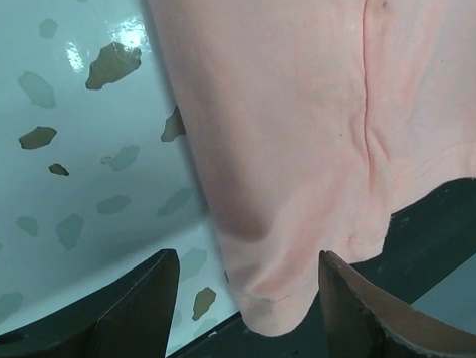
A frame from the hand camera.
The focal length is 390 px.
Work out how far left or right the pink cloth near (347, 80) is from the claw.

4.4 centimetres right

